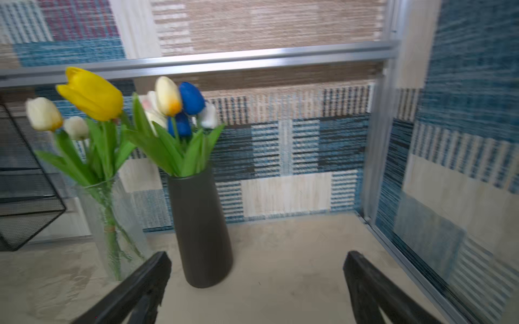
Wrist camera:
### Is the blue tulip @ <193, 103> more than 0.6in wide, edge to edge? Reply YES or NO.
YES

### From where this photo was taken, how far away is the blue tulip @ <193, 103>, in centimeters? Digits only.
25.9

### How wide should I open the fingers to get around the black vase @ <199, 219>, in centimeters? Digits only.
8.4

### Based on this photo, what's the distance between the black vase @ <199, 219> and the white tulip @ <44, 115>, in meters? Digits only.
0.263

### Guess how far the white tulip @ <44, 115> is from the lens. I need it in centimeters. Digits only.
26.2

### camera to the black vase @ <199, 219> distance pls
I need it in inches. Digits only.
11.7

